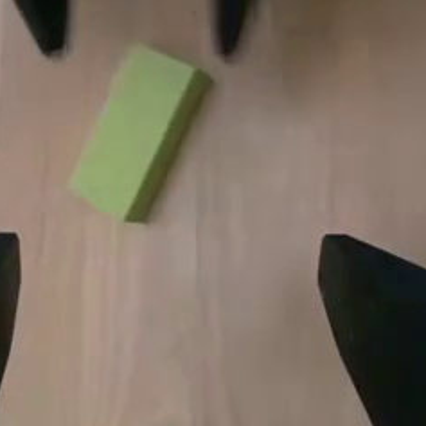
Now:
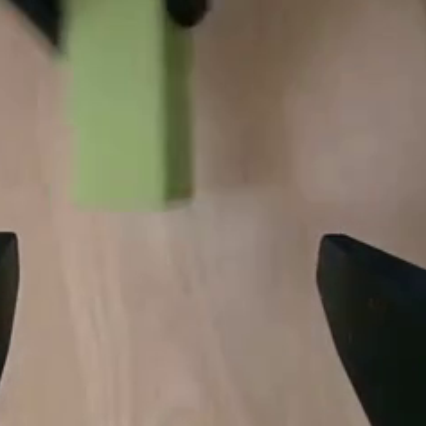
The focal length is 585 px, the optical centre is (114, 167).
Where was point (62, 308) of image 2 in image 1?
[72, 303]
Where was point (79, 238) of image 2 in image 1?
[105, 239]
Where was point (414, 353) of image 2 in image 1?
on the gripper
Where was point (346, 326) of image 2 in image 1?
on the gripper
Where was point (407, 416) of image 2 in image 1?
on the gripper
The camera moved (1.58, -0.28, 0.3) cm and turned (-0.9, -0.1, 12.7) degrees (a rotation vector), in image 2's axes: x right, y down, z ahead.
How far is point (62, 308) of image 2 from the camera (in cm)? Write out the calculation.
Same point in image 1: (72, 303)
Lens distortion: small
Corrected for the turn = (72, 303) rotated by (0.9, 0.1, -12.7) degrees = (103, 299)
Shift in x = 103 - 62 = 41 px
Pixels from centre = 103 - 114 = -11 px
Depth = (focal length * move right - pixels from centre * move ahead) / shift = (585 * 1.58 - (-11) * 0.3) / 41 = (924.3 - (-3.3)) / 41 = 927.6 / 41 = 22.6 cm
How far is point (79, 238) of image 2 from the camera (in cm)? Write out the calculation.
Same point in image 1: (105, 239)
Lens distortion: small
Corrected for the turn = (105, 239) rotated by (0.9, 0.1, -12.7) degrees = (121, 230)
Shift in x = 121 - 79 = 42 px
Pixels from centre = 121 - 114 = 7 px
Depth = (focal length * move right - pixels from centre * move ahead) / shift = (585 * 1.58 - 7 * 0.3) / 42 = (924.3 - 2.1) / 42 = 922.2 / 42 = 22.0 cm
